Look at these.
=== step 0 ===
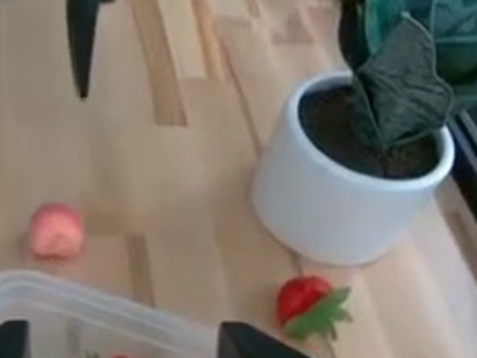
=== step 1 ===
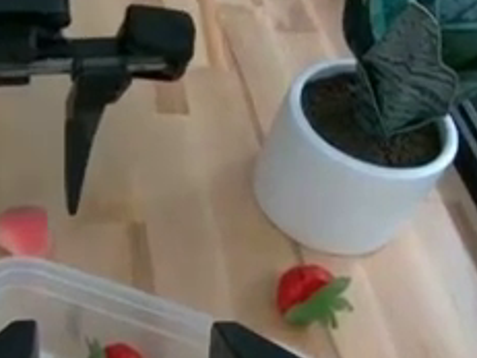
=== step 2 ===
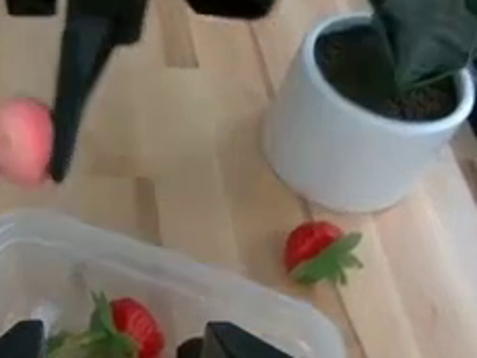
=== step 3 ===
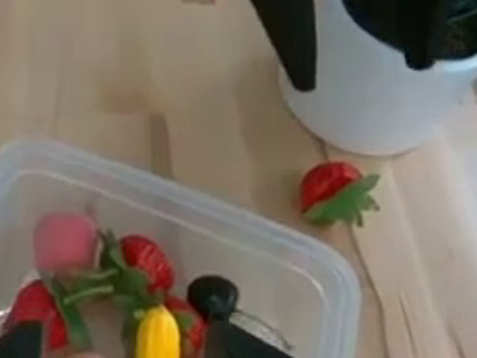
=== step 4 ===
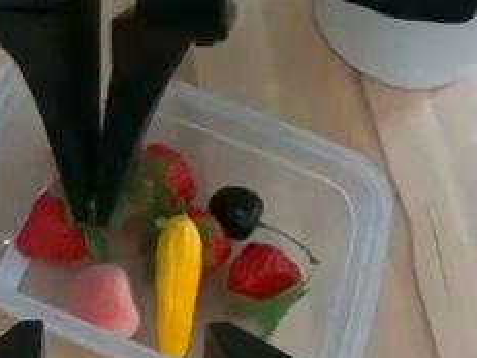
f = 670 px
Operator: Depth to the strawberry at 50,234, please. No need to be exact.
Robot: The strawberry at 50,234 sits about 277 mm away.
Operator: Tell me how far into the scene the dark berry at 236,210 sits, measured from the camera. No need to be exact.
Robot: 313 mm from the camera.
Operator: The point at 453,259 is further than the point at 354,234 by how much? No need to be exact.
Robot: I'd say 66 mm.
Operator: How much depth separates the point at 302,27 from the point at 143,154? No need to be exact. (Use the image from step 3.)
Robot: It's 169 mm farther away.
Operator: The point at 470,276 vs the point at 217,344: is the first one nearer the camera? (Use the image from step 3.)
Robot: nope
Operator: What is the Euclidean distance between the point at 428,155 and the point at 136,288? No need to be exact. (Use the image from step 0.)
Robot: My estimate is 187 mm.
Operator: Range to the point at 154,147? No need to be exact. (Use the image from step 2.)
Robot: Maybe 425 mm.
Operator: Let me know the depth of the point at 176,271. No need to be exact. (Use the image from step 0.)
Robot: Approximately 402 mm.
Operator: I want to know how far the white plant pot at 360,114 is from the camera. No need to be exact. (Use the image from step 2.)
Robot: It's 383 mm away.
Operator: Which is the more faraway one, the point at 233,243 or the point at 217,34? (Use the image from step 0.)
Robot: The point at 217,34 lies farther out.
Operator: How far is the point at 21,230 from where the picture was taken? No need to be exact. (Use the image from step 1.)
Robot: That's 374 mm.
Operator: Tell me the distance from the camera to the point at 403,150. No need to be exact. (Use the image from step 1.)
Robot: Depth: 422 mm.
